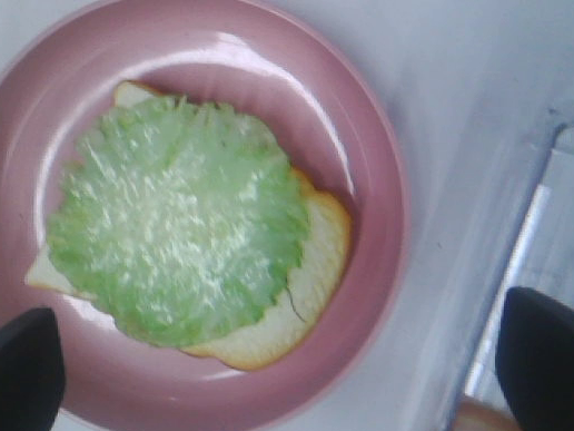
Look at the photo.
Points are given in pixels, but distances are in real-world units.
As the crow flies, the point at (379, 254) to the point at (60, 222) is 147 mm.
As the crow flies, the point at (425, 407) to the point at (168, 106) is 191 mm.
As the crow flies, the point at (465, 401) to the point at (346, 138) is 140 mm.
